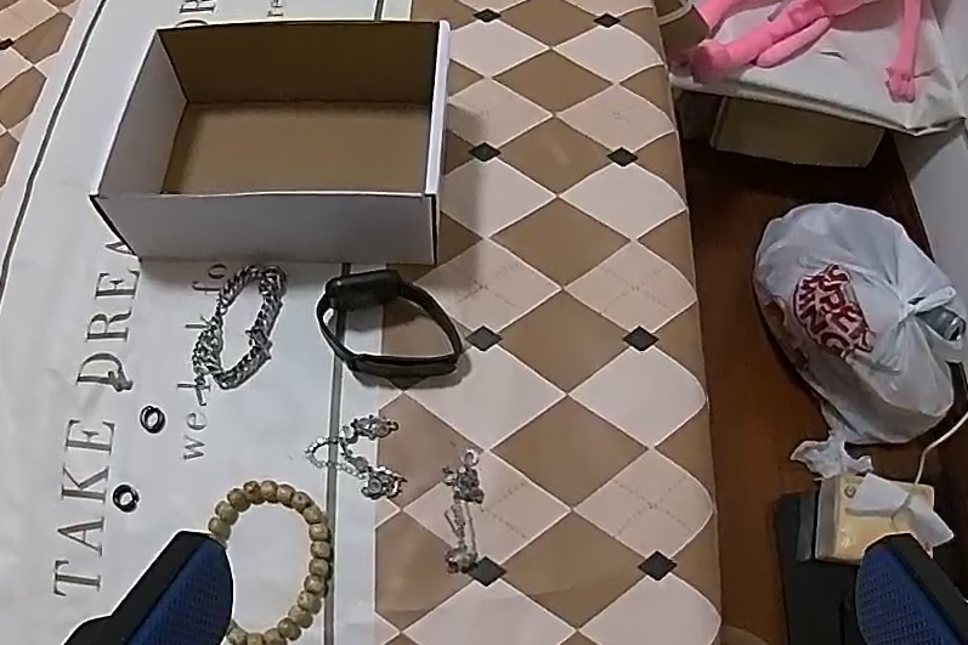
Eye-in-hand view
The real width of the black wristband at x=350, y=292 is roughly 0.07 m.
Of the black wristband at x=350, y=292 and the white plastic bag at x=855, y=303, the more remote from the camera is the white plastic bag.
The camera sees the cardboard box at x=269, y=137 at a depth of 0.43 m.
